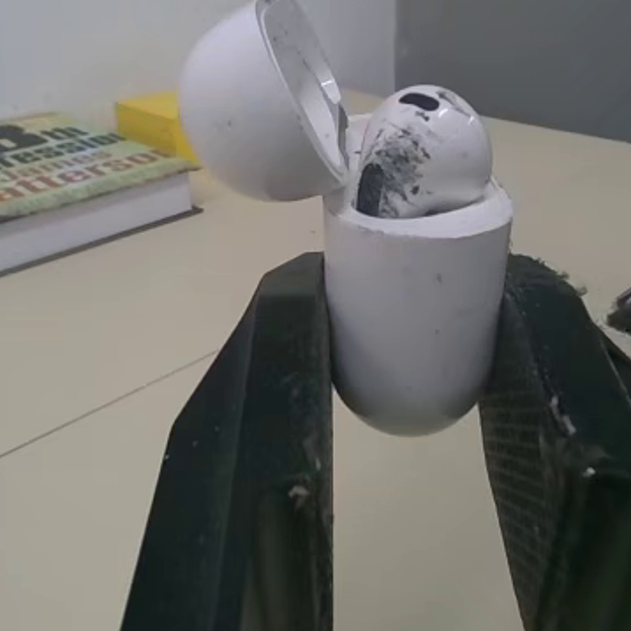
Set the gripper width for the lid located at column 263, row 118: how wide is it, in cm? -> approx. 1.7 cm
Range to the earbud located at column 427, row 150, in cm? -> approx. 7.2 cm
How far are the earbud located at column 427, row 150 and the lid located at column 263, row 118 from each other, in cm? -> approx. 1.8 cm
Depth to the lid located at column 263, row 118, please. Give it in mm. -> approx. 65 mm
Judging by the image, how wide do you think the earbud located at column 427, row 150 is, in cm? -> approx. 1.4 cm
